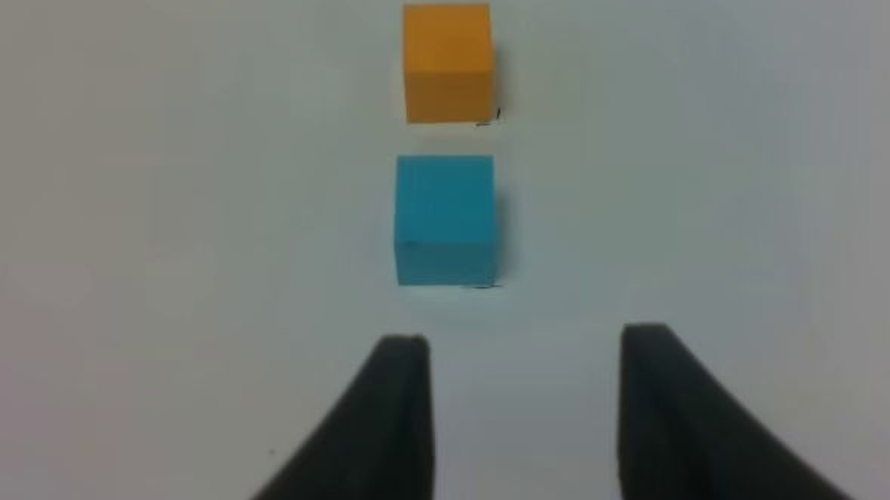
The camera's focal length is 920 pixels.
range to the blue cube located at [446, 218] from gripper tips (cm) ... 24.6
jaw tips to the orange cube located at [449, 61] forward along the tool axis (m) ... 0.295
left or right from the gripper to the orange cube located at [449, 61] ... left
